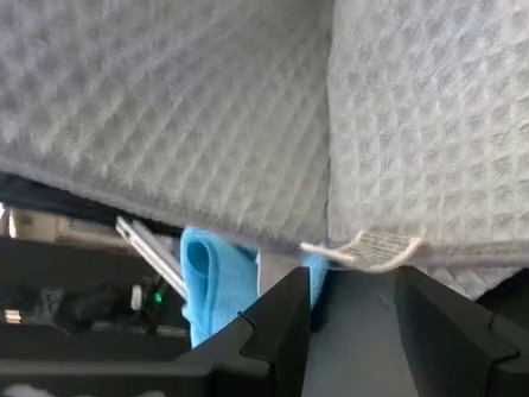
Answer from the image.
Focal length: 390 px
Sideways move to line up with the cloth at pixel [220, 268], please. Answer: 69 mm to the left
Please tell me the depth of the cloth at pixel [220, 268] as seen from the camera. Answer: 239 mm
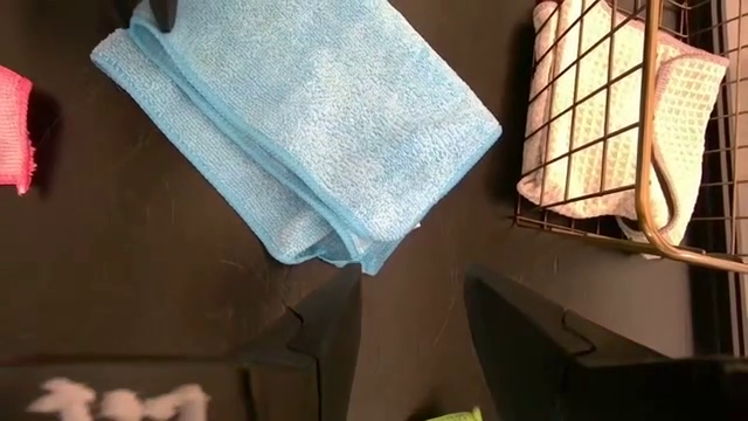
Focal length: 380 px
Sideways move to line up with the pink towel at pixel [16, 151], please. Answer: 185 mm to the left
Please tell me the depth of the pink towel at pixel [16, 151] as seen from the camera. Answer: 183 mm
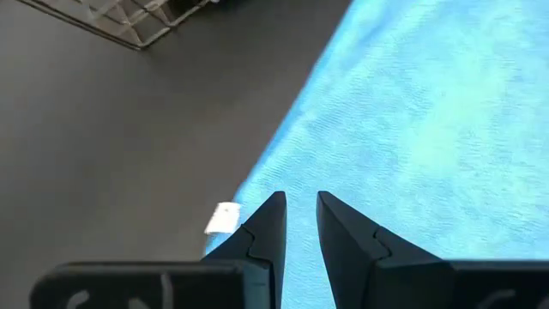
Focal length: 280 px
Sideways move to line up with the small white tag at pixel [224, 221], please. Answer: 49 mm to the left
Please tell me the depth of the small white tag at pixel [224, 221] as seen from the camera. Answer: 207 mm
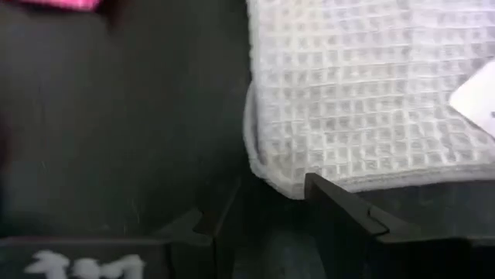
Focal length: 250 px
Sideways move to line up with the cloth at pixel [361, 63], please. Answer: 45 mm to the right
Please tell me the depth of the small white tag at pixel [473, 97] as seen from the camera. Answer: 121 mm
